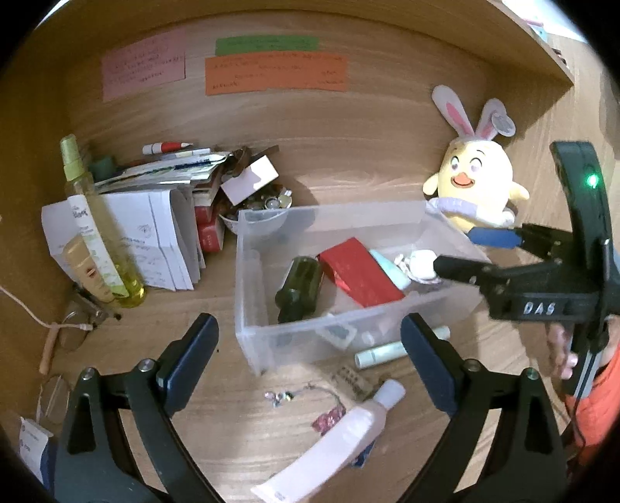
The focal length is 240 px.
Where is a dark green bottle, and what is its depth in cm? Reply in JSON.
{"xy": [295, 299], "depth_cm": 22.0}
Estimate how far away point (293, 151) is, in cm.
35.7
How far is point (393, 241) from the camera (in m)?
0.34
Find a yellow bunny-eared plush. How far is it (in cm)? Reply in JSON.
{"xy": [474, 173], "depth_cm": 30.8}
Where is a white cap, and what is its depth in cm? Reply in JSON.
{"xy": [390, 393], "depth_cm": 15.6}
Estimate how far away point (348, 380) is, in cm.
18.2
